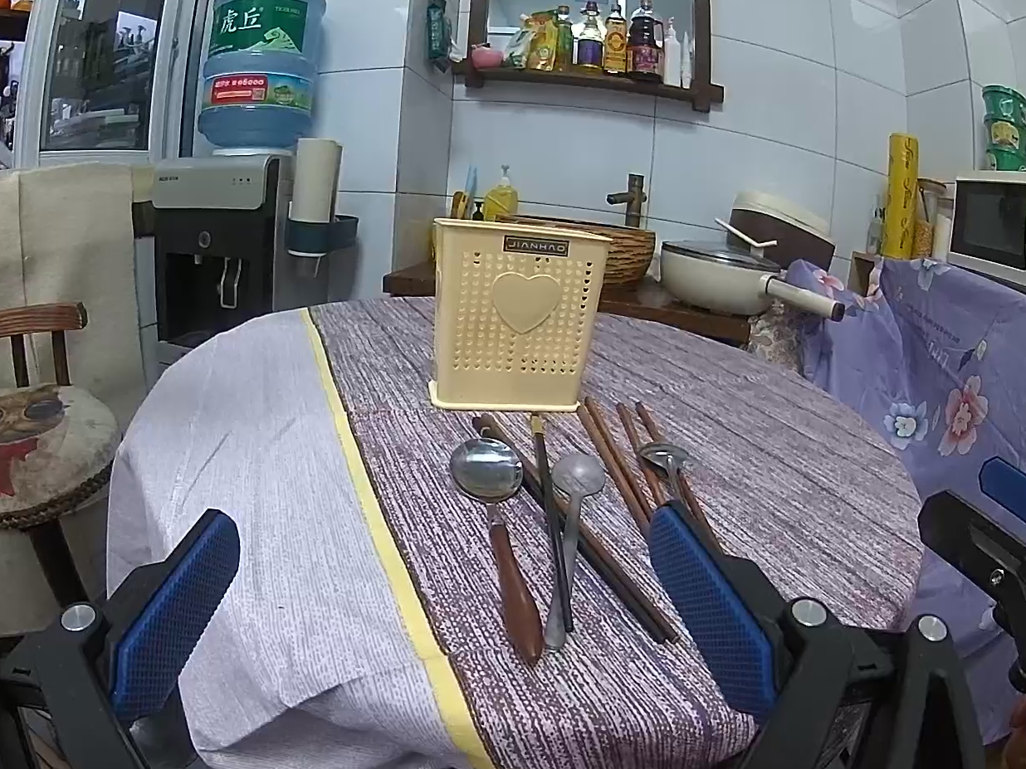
<question>Tell me if the cream perforated utensil holder seen at x=516, y=290 is wider than 20 centimetres.</question>
<answer>No</answer>
<question>For this image, determine the depth of the metal spoon seen at x=484, y=470. In cm, please.</question>
<answer>30 centimetres</answer>
<question>Find the depth of the cream perforated utensil holder seen at x=516, y=290. In cm, please.</question>
<answer>39 centimetres</answer>
<question>How far from the cream perforated utensil holder seen at x=516, y=290 is the metal spoon seen at x=484, y=470? In cm, please.</question>
<answer>16 centimetres</answer>
